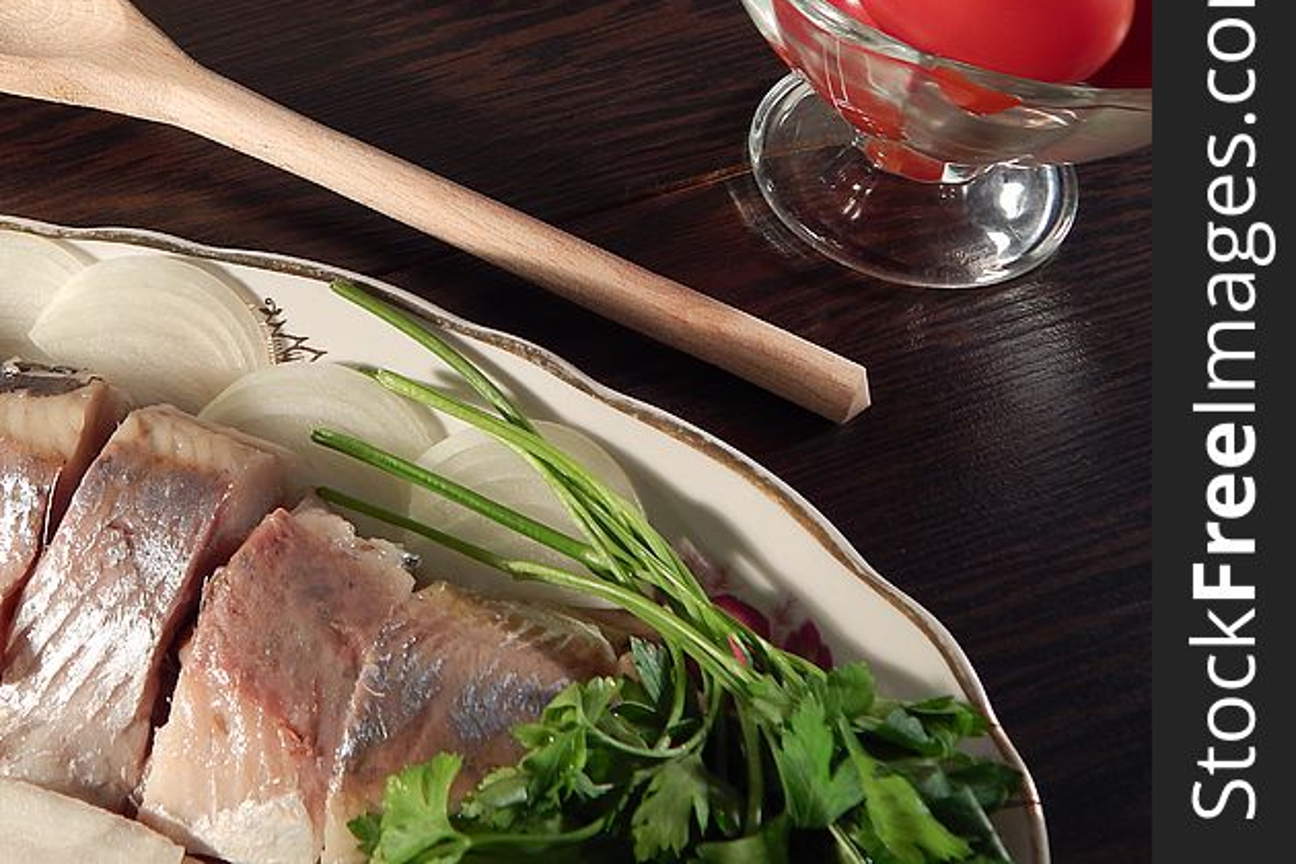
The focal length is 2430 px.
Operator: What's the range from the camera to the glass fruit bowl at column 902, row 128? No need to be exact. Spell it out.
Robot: Four hundred eighty-nine millimetres.
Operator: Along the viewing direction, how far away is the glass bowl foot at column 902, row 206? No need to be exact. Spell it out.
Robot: Five hundred thirty-eight millimetres.
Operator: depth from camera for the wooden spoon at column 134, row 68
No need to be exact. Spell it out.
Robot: Five hundred thirty-nine millimetres.
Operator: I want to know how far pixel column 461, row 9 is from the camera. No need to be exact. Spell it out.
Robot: Five hundred ninety-six millimetres.
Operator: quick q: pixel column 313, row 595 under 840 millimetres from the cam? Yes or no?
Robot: Yes.
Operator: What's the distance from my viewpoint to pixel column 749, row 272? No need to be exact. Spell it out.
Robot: Five hundred thirty-one millimetres.
